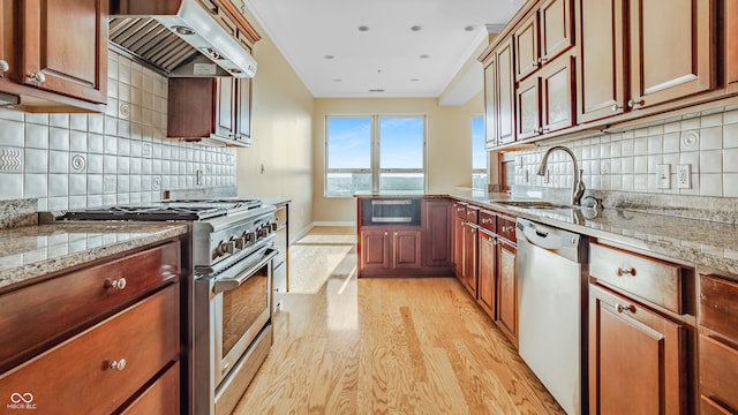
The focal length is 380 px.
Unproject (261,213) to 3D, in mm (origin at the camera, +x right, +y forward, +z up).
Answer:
(-580, 2025, -34)

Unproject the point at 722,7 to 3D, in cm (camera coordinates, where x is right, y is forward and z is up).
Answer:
(115, 122, 65)

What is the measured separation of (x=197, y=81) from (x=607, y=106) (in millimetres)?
2302

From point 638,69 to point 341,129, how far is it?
7251mm

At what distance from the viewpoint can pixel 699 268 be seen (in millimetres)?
918

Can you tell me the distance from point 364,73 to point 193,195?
15.3 feet

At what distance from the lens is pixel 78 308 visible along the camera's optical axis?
878 mm

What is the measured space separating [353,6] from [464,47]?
1.94 metres

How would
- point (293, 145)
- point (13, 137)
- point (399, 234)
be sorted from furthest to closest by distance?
point (293, 145) > point (399, 234) > point (13, 137)

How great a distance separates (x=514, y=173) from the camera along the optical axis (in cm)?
386

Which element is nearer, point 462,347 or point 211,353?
point 211,353

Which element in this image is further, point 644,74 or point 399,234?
point 399,234

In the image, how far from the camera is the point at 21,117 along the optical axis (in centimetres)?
138

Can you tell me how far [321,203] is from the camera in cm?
852

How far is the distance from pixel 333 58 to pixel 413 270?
3602 millimetres

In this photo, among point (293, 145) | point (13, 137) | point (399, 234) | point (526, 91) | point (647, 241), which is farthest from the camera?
point (293, 145)

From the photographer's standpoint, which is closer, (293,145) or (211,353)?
(211,353)

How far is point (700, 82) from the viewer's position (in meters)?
1.28

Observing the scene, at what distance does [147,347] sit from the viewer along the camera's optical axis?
45.6 inches

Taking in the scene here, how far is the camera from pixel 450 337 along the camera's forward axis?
2484 mm

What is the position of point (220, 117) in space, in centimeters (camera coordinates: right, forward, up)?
(-94, 238, 57)

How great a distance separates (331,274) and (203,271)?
2759 mm

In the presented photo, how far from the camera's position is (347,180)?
8602 millimetres
